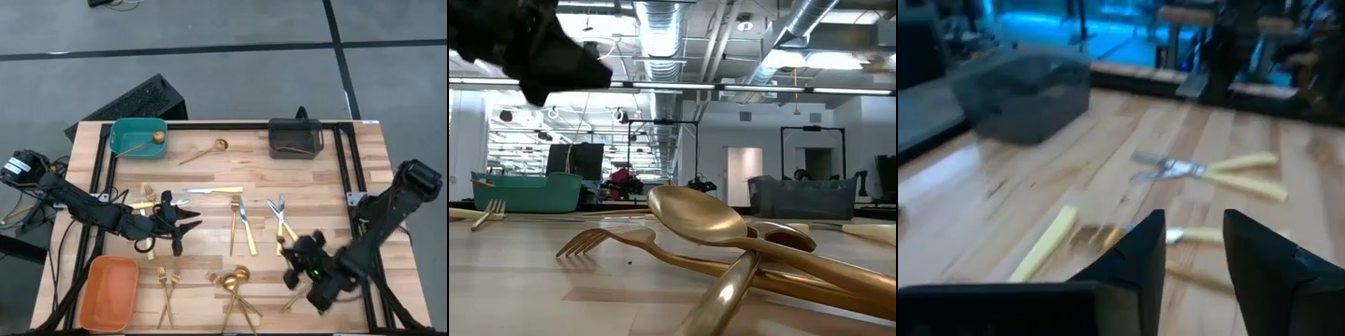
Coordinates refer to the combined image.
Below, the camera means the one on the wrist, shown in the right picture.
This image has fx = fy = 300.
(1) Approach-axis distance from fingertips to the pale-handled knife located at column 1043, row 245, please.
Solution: It's 16.2 centimetres.
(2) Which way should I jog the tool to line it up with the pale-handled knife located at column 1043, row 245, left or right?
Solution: That's left.
